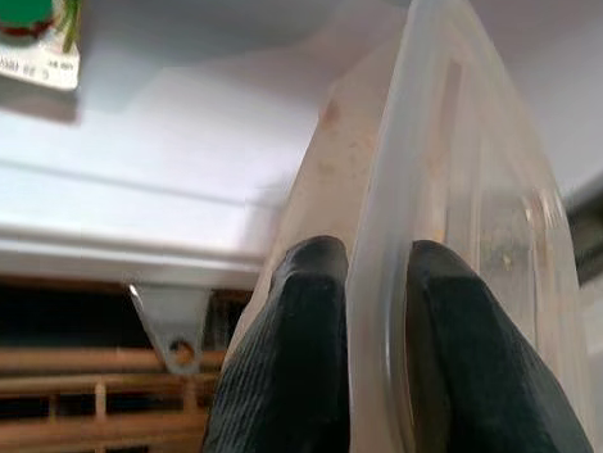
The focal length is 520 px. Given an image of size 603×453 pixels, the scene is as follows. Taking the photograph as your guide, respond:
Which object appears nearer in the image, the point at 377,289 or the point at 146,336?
the point at 377,289

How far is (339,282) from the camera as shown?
3.05 inches

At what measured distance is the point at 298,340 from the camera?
0.215 ft

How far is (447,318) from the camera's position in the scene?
0.069 meters

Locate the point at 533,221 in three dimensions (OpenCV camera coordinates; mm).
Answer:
(89, -2, 197)

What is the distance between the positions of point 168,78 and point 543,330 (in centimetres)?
23.6

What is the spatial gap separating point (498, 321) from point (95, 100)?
25.6 cm

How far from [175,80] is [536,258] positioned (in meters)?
0.220

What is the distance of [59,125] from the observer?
0.256 m

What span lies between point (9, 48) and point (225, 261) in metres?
0.134

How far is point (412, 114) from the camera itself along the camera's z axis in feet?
0.340

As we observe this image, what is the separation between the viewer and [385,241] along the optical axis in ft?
0.286

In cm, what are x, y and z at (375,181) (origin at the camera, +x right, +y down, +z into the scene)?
(1.3, -0.8, 9.5)

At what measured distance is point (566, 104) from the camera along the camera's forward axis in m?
0.291

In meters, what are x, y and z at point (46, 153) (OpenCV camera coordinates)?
(-0.117, -0.034, 0.246)

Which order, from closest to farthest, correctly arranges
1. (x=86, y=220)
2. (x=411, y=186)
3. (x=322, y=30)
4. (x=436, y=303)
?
(x=436, y=303) → (x=411, y=186) → (x=86, y=220) → (x=322, y=30)

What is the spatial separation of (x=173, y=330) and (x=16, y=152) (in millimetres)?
113

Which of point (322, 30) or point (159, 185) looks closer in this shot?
point (159, 185)

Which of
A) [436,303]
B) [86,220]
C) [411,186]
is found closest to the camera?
[436,303]

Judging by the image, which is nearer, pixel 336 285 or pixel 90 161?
pixel 336 285

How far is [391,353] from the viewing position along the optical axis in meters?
0.078

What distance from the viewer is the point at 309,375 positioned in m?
0.062

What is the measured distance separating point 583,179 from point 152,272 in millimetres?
233
